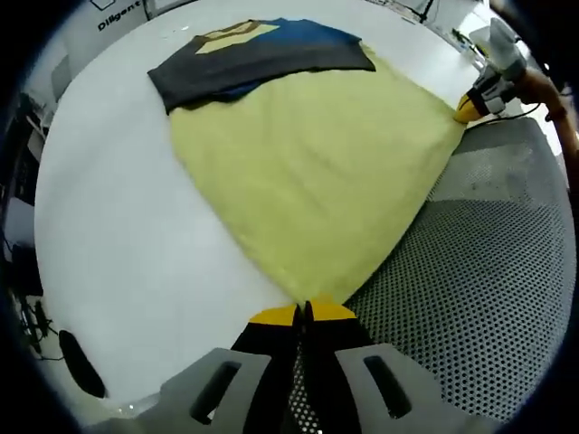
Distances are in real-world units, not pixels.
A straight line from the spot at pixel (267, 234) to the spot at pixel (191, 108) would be 15.4 cm long.
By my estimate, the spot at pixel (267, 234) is 13.6 cm from the camera.
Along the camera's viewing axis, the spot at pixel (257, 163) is 14.7 cm out.
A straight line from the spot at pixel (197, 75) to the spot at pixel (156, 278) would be 22.4 cm long.
